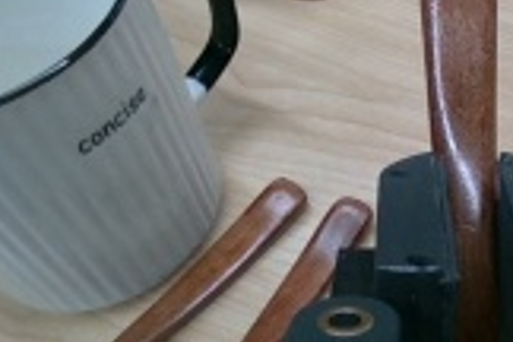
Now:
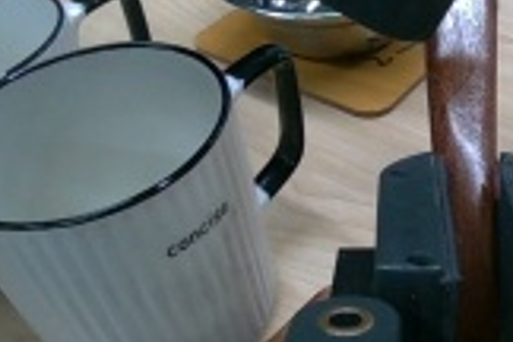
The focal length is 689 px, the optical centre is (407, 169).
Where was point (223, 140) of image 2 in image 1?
[127, 16]
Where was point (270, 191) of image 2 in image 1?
[206, 84]
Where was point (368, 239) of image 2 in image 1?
[320, 126]
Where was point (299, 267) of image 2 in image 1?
[246, 162]
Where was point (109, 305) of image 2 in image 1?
[22, 213]
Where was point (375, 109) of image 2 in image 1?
out of view
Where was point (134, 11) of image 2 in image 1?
out of view
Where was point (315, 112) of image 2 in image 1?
out of view
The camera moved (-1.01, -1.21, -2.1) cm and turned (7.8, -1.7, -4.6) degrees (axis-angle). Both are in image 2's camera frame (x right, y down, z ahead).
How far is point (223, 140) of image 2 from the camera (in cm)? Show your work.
In image 1: (127, 16)
Lens distortion: small
Corrected for the turn = (127, 16) rotated by (-7.8, 1.7, 4.6) degrees = (165, 93)
Disparity in x = 165 - 223 = -58 px
Pixels from centre = 165 - 407 = -242 px
Depth = (focal length · move right - pixels from centre · move ahead) / disparity = (689 · (-1.01) - (-242) · (-2.1)) / (-58) = (-695.89 - 508.2) / (-58) = -1204.09 / (-58) = 20.8 cm
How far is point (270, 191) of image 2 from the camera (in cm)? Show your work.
In image 1: (206, 84)
Lens distortion: small
Corrected for the turn = (206, 84) rotated by (-7.8, 1.7, 4.6) degrees = (233, 164)
Disparity in x = 233 - 270 = -37 px
Pixels from centre = 233 - 407 = -174 px
Depth = (focal length · move right - pixels from centre · move ahead) / disparity = (689 · (-1.01) - (-174) · (-2.1)) / (-37) = (-695.89 - 365.4) / (-37) = -1061.29 / (-37) = 28.7 cm
